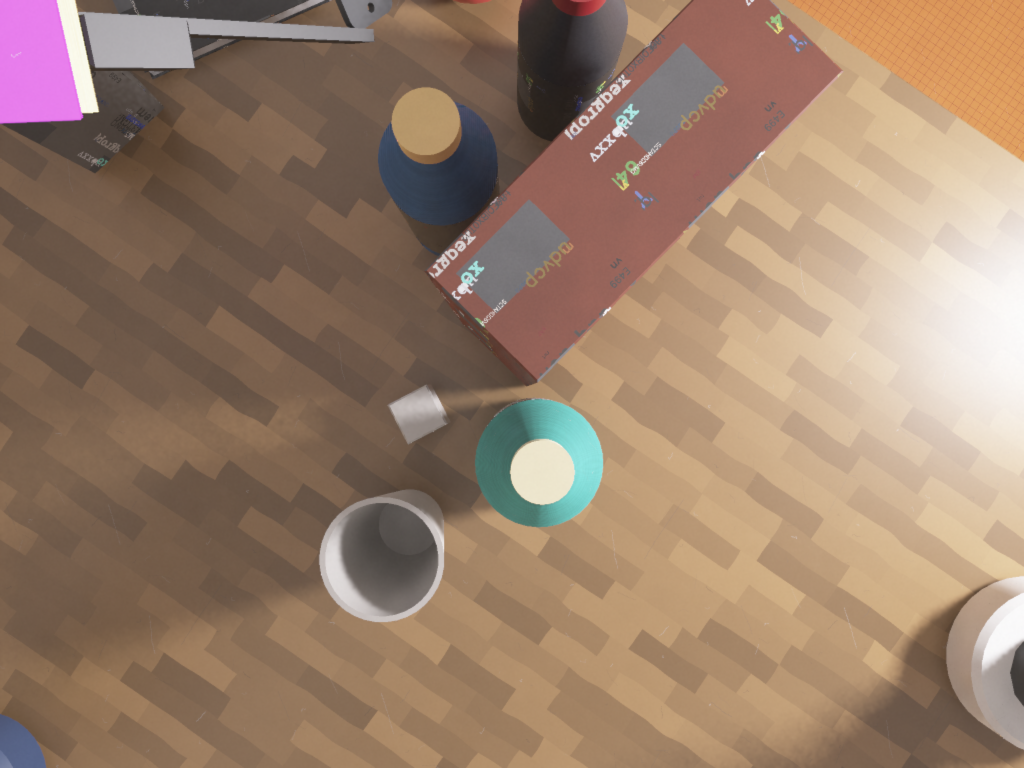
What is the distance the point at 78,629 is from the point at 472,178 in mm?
400

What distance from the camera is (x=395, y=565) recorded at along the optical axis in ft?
1.56

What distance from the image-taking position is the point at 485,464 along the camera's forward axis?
0.39m

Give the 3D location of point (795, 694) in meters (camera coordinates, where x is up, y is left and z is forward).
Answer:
(-0.207, -0.189, 0.503)

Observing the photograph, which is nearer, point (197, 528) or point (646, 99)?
point (646, 99)

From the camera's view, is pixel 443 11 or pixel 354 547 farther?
pixel 443 11

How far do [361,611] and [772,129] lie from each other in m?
0.30

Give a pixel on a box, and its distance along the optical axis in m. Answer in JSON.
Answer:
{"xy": [628, 178], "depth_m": 0.287}

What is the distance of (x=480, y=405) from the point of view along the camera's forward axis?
19.88 inches

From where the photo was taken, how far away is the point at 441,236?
0.43 metres

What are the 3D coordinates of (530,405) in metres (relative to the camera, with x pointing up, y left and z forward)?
(-0.011, -0.010, 0.397)

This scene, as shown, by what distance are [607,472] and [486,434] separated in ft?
0.45

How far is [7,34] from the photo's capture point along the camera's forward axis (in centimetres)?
21.2

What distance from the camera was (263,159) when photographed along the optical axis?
1.663 ft

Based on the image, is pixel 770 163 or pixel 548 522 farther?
pixel 770 163

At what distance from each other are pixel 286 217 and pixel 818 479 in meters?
0.40

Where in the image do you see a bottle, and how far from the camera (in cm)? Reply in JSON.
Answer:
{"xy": [538, 462], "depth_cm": 35.5}

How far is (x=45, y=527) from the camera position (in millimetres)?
504

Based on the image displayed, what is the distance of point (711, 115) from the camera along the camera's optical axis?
0.29 metres
